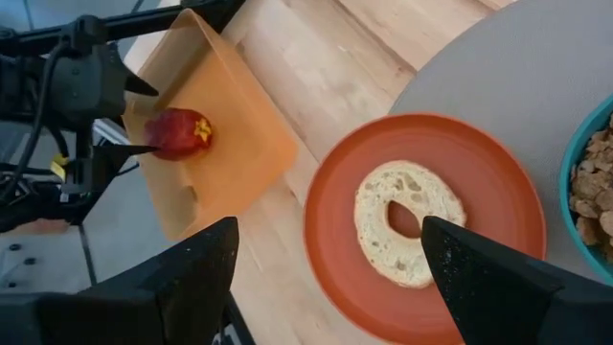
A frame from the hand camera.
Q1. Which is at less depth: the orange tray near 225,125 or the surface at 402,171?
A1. I'd say the surface at 402,171.

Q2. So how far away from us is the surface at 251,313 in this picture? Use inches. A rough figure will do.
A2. That's 15 inches.

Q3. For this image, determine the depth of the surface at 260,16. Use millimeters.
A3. I'd estimate 432 millimeters.

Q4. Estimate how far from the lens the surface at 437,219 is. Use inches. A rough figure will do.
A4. 4 inches from the camera.

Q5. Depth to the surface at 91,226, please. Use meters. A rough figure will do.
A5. 2.24 meters.

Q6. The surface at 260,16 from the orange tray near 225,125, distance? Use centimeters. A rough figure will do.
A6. Looks like 16 centimeters.

